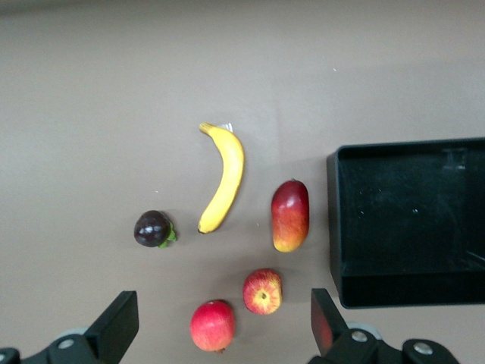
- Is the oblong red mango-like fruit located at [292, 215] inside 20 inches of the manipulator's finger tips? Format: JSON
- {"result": true}
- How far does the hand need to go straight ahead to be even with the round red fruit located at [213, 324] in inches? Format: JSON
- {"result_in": 11.9}
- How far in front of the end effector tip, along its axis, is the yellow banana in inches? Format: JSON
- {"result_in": 13.1}
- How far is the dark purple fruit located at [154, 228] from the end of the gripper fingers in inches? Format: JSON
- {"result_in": 13.5}
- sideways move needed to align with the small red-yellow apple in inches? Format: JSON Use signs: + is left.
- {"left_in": -1.6}
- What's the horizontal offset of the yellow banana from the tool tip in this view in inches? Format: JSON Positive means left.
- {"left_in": 0.9}
